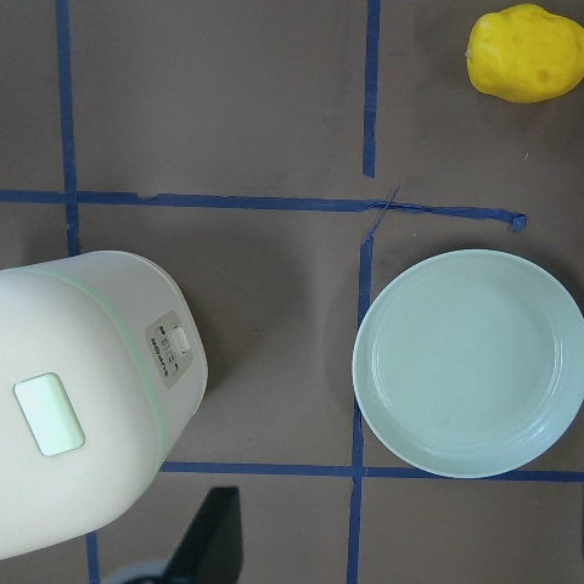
**Question:** Does the green button surpass 10 millimetres in width?
**Answer:** Yes.

